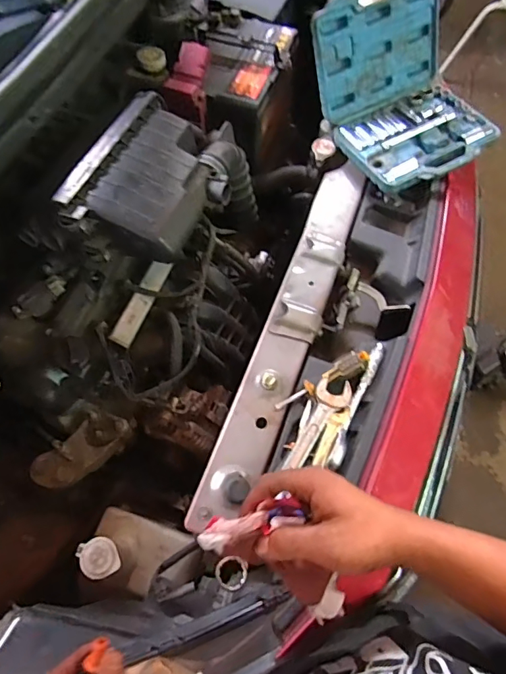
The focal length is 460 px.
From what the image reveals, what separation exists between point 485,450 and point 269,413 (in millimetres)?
1013

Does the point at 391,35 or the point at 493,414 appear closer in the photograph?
the point at 391,35

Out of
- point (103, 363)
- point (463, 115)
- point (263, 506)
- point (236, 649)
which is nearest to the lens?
point (263, 506)

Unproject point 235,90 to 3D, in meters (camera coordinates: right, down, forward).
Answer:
(-0.031, -0.444, 0.814)

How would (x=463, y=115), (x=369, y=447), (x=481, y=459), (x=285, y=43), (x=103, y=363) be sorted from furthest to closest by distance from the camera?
1. (x=481, y=459)
2. (x=285, y=43)
3. (x=463, y=115)
4. (x=103, y=363)
5. (x=369, y=447)

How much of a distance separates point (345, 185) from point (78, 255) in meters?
0.462

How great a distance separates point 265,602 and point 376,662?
0.595 ft

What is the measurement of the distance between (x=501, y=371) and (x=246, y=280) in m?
0.920

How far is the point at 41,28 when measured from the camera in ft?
2.255

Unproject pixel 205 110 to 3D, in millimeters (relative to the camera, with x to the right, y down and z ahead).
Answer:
(-84, -397, 792)

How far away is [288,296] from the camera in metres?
0.683

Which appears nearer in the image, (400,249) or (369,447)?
(369,447)

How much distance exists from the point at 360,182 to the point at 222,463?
1.715 feet

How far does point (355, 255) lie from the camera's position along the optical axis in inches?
30.40

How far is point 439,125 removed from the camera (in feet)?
2.649

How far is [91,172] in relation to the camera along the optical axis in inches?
25.98

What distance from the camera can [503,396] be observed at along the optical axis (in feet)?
4.496

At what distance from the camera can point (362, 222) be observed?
0.769m

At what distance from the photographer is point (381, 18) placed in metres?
0.749

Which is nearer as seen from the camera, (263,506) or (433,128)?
(263,506)

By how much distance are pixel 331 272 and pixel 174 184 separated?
27.3 centimetres

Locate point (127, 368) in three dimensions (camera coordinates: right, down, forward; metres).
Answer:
(-0.188, 0.047, 0.695)

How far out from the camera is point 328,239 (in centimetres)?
73.7
